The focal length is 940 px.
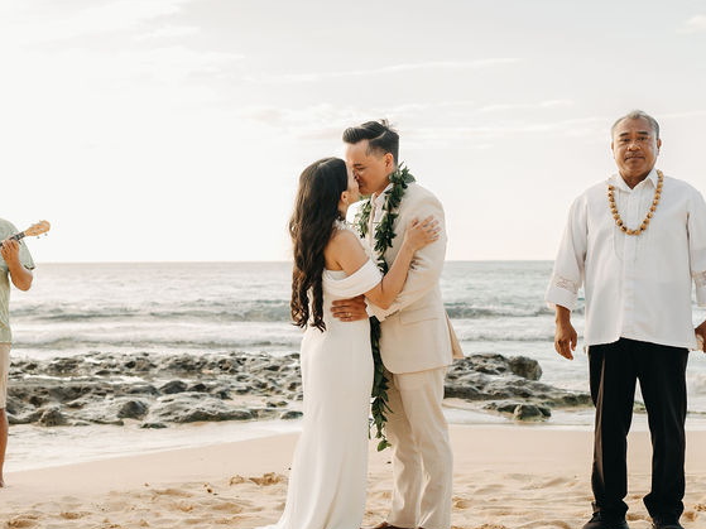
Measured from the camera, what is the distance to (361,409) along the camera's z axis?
454 centimetres

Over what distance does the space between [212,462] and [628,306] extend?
3.99m

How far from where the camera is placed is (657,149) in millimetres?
4854

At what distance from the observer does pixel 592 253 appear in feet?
16.2

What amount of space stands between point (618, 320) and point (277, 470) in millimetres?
3428

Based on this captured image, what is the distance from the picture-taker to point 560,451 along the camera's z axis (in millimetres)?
8037

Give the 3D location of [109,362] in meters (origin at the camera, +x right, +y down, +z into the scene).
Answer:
(-3.94, 1.59, 14.93)

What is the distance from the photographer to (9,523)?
5053 mm

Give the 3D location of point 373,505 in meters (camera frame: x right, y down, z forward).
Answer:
(0.12, 1.50, 5.84)

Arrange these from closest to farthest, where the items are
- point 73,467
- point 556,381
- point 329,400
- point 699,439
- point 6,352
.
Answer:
1. point 329,400
2. point 6,352
3. point 73,467
4. point 699,439
5. point 556,381

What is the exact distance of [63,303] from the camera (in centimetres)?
3463

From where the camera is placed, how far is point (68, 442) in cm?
880

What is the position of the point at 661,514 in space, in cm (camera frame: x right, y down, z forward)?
(155, 126, 479)

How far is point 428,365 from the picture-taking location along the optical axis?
4.54 metres

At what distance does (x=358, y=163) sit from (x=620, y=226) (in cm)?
138

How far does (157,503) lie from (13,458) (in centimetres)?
270

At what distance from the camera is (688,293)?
15.7ft

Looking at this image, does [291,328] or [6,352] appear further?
[291,328]

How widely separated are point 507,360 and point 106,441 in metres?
6.81

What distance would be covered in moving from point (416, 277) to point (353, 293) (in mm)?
317

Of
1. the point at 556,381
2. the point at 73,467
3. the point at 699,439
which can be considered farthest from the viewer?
the point at 556,381

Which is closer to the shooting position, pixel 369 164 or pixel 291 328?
pixel 369 164

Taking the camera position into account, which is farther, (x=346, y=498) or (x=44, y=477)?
(x=44, y=477)
